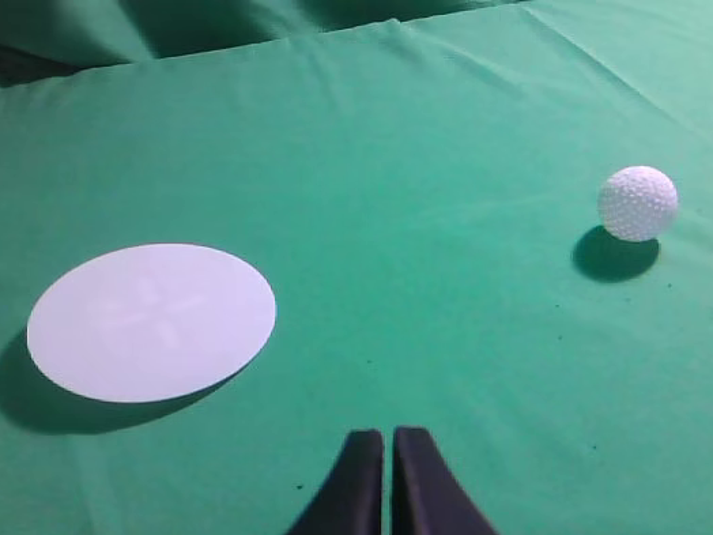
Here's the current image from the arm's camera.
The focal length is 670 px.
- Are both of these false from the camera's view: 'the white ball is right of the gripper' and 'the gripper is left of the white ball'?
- no
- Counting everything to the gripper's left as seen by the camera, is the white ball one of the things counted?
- no
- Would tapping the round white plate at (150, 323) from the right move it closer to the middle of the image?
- no
